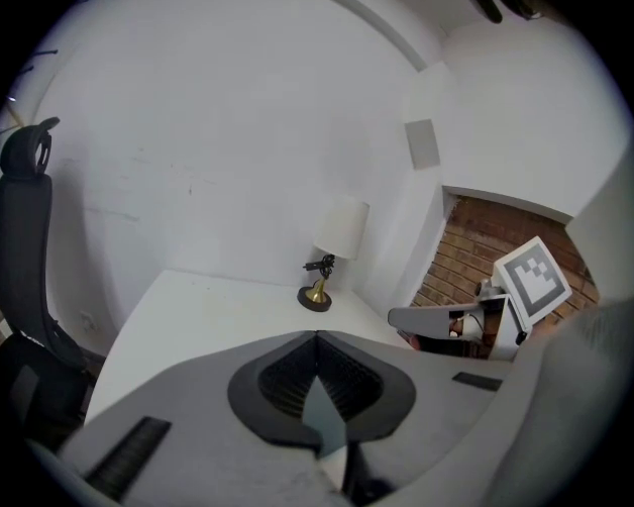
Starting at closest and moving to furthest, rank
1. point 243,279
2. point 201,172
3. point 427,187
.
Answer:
point 201,172
point 243,279
point 427,187

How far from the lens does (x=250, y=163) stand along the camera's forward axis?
41.9cm

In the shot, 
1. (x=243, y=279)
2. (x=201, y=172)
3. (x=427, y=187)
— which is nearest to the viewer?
(x=201, y=172)

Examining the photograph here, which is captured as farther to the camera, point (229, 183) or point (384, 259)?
point (384, 259)

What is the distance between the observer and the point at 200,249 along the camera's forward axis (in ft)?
1.45

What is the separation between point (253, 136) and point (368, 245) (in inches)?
25.79

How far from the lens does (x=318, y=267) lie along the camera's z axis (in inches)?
20.76

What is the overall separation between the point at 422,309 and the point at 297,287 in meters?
0.54

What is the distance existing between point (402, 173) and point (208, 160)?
2.723ft

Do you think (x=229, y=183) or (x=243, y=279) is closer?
(x=229, y=183)

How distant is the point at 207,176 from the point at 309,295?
52.6 centimetres

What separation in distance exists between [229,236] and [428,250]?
3.033 feet

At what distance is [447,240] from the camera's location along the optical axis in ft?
2.22

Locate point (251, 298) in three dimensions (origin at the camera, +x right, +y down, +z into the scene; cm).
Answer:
(-21.0, 14.6, 46.1)

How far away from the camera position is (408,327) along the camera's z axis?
14.1cm

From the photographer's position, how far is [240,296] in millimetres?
448

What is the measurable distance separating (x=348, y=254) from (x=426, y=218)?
0.48 metres

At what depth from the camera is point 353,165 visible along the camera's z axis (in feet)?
1.82

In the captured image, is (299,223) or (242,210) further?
(299,223)

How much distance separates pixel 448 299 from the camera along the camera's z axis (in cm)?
61.7

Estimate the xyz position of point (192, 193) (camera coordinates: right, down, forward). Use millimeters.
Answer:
(-387, -187, 378)

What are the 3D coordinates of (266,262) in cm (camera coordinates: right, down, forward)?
(-18.9, 3.2, 54.9)

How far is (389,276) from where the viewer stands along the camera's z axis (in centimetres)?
73.4
